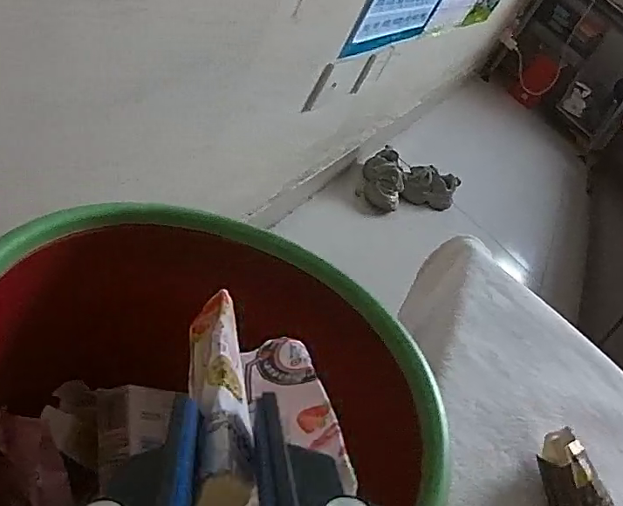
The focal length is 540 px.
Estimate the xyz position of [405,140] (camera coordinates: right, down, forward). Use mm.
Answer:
(279, -329, 1535)

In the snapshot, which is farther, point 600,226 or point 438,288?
point 600,226

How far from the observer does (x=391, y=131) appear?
1432mm

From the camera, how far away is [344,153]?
1153 mm

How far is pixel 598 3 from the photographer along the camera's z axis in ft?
7.210

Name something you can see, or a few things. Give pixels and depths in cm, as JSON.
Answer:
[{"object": "crumpled white-and-pink printed wrapper", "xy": [231, 426], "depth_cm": 11.1}]

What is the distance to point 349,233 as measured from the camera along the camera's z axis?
112.8 cm

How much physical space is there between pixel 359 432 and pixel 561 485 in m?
0.145

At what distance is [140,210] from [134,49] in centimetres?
15.3

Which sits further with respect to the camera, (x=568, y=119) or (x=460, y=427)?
(x=568, y=119)

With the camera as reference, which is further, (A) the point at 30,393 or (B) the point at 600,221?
(B) the point at 600,221

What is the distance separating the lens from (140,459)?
8.8 cm

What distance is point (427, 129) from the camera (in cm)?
166.5

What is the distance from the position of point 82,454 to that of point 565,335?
0.399m

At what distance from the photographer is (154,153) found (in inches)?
19.44

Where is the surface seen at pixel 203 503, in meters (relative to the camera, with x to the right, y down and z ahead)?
(-0.021, 0.051, 0.099)

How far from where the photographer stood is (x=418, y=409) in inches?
10.18

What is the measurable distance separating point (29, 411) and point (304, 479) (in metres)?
0.280
